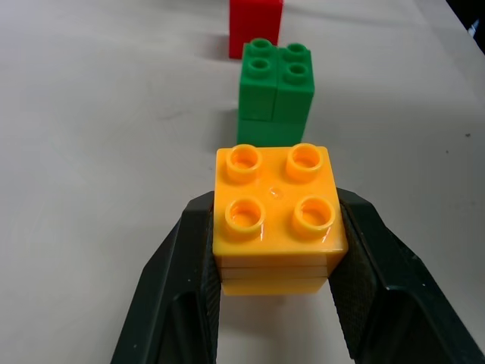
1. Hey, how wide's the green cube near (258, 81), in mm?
about 15 mm
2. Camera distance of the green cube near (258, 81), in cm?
about 11.9 cm
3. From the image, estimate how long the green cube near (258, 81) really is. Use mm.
about 37 mm
